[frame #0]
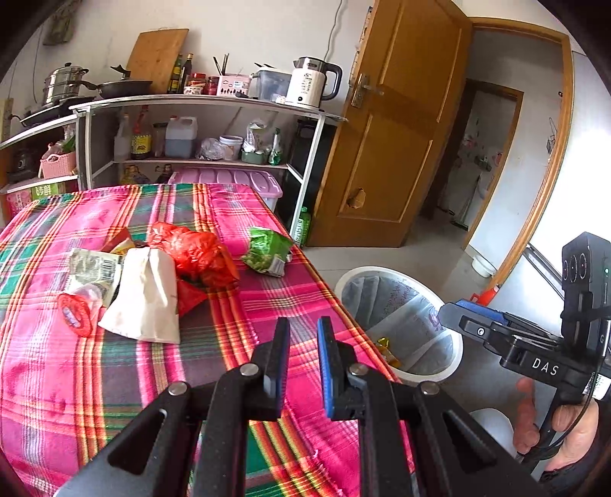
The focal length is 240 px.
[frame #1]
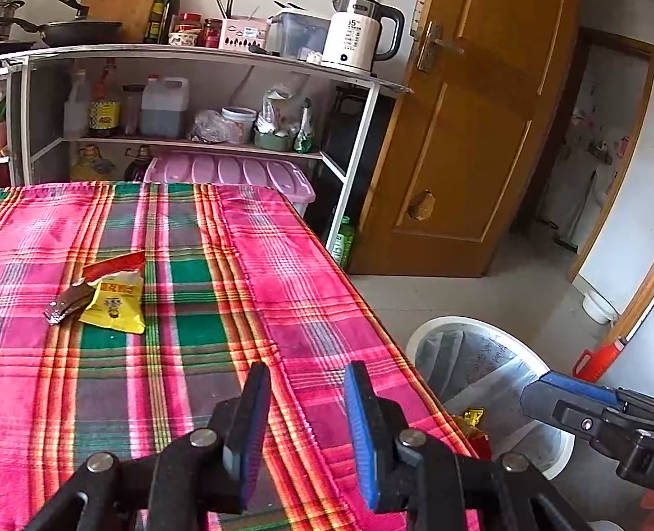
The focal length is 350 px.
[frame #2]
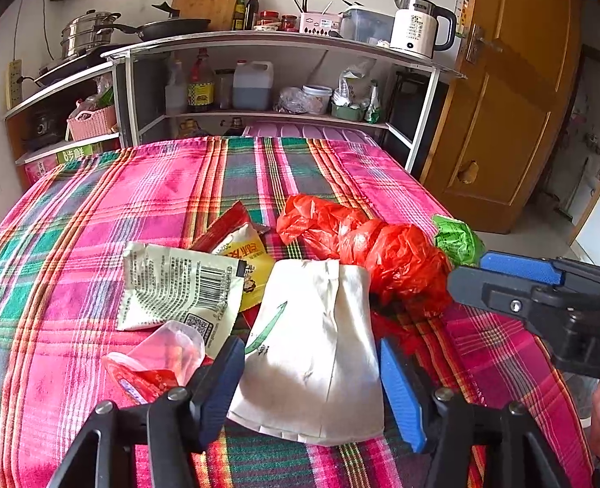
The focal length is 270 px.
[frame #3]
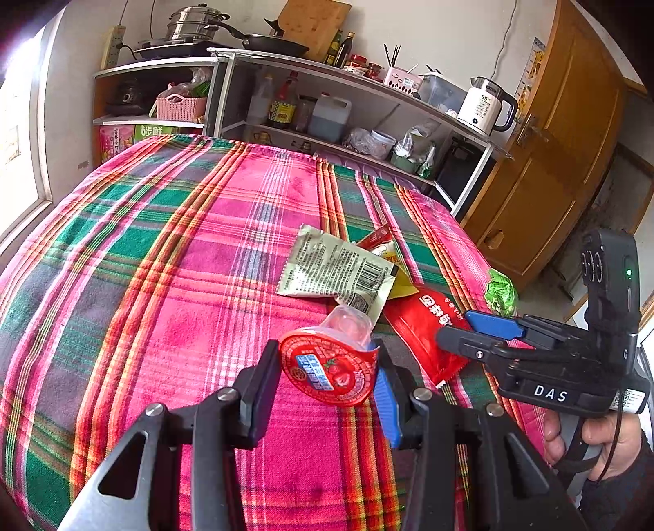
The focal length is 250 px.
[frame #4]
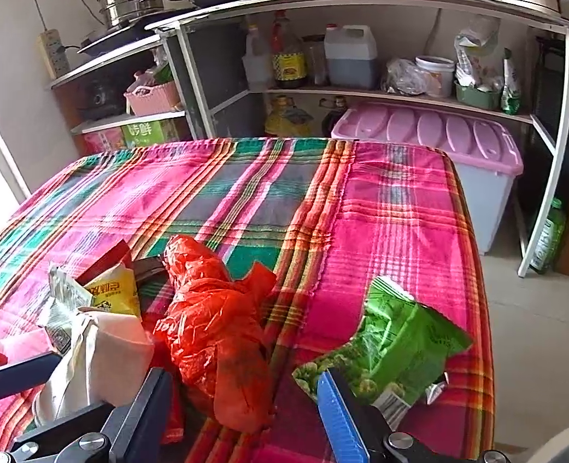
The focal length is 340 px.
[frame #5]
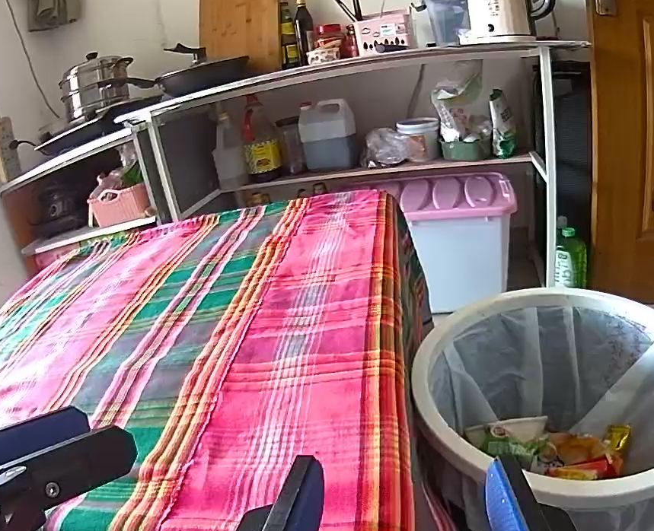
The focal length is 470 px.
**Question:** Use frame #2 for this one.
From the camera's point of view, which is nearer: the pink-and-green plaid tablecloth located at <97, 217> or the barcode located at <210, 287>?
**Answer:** The barcode.

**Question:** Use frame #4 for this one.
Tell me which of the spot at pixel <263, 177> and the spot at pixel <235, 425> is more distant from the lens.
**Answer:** The spot at pixel <263, 177>.

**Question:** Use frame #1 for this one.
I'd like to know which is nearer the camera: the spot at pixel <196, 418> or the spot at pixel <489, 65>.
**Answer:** The spot at pixel <196, 418>.

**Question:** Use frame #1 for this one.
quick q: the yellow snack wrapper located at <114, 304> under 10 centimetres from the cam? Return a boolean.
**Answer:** False

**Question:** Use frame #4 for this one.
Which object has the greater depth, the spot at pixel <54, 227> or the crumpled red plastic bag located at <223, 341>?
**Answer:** The spot at pixel <54, 227>.

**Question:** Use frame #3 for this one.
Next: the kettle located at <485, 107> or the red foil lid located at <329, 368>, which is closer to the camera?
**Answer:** The red foil lid.

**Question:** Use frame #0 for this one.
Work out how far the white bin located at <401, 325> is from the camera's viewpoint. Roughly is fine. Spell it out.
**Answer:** Forty-four centimetres.

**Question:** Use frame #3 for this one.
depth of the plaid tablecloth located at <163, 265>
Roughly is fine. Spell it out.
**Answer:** Sixteen centimetres.

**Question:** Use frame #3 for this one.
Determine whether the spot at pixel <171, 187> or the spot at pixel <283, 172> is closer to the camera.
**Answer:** The spot at pixel <171, 187>.

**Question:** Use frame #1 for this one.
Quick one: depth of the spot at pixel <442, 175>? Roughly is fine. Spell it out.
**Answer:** One hundred twenty-two centimetres.

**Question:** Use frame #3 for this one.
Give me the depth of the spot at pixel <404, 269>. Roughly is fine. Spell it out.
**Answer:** Twenty-five centimetres.

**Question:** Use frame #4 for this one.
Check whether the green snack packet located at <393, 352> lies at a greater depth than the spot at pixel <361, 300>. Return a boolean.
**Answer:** False

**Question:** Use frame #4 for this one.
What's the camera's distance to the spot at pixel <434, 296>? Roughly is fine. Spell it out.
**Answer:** Nineteen centimetres.

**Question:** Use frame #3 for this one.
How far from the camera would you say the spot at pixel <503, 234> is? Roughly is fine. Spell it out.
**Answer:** One hundred four centimetres.

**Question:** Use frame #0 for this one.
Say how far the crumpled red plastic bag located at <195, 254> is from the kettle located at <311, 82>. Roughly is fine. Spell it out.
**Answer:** Eighty-nine centimetres.

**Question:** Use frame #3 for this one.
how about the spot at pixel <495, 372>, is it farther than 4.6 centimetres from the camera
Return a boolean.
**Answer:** True

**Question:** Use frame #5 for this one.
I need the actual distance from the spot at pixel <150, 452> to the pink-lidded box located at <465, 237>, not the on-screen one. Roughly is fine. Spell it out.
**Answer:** One hundred two centimetres.

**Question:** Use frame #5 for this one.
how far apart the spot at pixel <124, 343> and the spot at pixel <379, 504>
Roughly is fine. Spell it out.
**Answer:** Thirty centimetres.

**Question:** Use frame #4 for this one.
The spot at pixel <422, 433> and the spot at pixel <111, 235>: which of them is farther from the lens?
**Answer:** The spot at pixel <111, 235>.

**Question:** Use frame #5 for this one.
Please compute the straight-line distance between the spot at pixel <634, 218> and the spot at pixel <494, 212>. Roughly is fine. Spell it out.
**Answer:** Thirty-nine centimetres.

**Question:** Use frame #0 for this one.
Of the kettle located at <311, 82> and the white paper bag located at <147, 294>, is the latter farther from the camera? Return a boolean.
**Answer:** False

